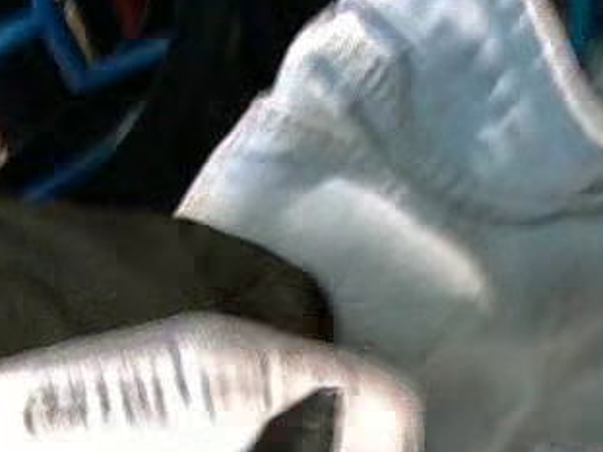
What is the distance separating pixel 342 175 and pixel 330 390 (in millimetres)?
142

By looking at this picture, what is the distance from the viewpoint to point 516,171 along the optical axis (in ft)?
0.792

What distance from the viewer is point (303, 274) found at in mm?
244

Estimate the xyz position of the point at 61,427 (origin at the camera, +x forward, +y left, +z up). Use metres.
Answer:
(0.141, 0.041, -0.035)

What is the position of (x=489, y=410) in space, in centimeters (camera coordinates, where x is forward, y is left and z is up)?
(30.3, -7.5, -7.4)

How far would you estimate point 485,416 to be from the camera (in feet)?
0.995

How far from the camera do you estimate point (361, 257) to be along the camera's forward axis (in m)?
0.251

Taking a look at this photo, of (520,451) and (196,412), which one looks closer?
(196,412)

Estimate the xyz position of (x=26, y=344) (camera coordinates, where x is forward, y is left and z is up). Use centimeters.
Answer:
(18.1, 5.9, -2.6)

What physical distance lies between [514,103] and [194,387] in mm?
137

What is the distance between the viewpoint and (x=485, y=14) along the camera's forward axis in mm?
227

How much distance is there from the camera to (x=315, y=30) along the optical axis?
241mm

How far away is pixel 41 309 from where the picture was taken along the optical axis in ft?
0.605

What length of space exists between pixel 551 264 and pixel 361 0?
4.53 inches

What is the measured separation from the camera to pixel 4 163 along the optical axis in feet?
1.075

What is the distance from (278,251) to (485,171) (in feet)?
0.228

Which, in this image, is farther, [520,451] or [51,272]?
[520,451]

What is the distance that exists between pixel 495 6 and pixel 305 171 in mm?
73

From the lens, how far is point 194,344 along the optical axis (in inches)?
5.71
